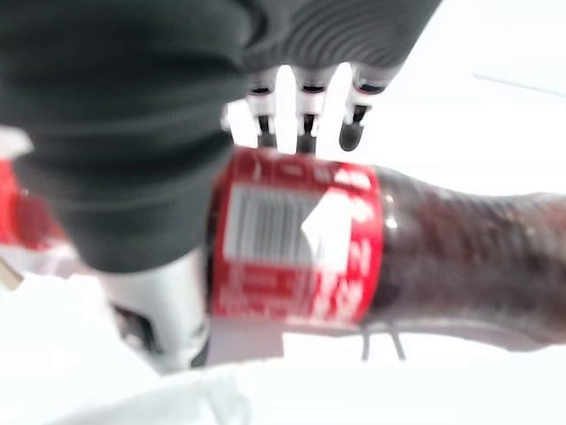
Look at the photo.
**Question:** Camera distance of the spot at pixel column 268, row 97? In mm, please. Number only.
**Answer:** 132

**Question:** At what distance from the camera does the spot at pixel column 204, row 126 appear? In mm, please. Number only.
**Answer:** 57

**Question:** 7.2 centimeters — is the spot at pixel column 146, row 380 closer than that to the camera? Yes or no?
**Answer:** no

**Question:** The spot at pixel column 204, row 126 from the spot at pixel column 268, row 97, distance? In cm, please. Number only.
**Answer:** 8.4

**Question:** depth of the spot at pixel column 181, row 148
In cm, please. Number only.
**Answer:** 5.4

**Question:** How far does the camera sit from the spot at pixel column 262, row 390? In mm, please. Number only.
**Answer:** 171

